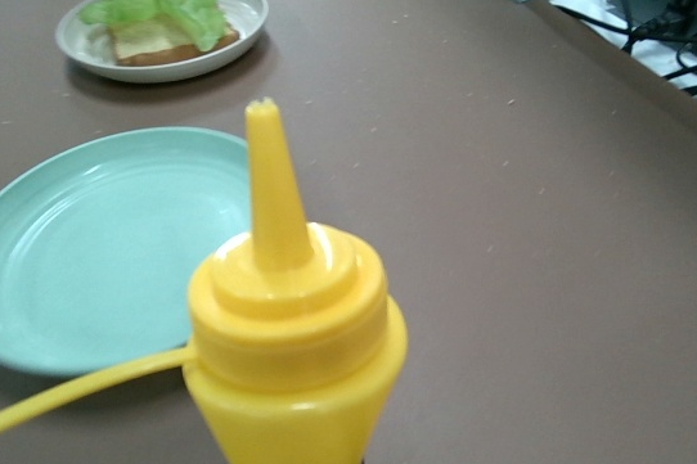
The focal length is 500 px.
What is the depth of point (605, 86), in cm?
43.9
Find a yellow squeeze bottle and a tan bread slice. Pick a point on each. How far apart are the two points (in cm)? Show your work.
Yellow squeeze bottle: at (298, 339), depth ≈ 9.2 cm
Tan bread slice: at (153, 41), depth ≈ 45.6 cm
Gap in the image plane ≈ 28.6 cm
Depth gap = 45.6 - 9.2 = 36.4 cm
Straight-line distance = sqrt(gap in the image plane^2 + depth gap^2) = sqrt(28.6^2 + 36.4^2) = 46.3 cm
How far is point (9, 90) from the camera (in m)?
0.449
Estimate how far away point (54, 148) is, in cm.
39.4
